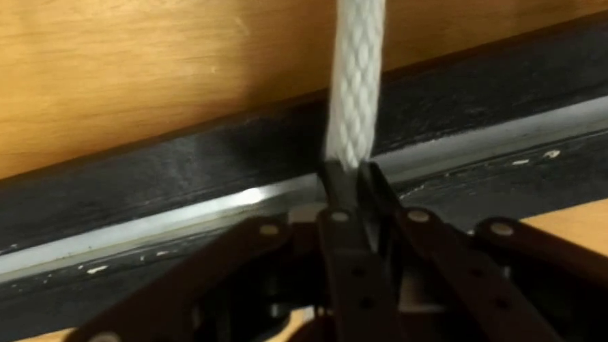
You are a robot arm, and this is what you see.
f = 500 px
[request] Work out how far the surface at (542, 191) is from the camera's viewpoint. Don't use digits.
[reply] twenty centimetres
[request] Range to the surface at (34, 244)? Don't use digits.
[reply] nineteen centimetres
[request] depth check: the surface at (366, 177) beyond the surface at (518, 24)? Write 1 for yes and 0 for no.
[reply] 0
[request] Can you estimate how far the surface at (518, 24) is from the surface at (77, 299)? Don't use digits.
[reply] twenty-three centimetres
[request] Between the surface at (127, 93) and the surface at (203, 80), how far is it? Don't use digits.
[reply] four centimetres
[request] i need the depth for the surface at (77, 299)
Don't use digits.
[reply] twenty-one centimetres
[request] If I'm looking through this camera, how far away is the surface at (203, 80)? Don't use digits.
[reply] twenty-three centimetres
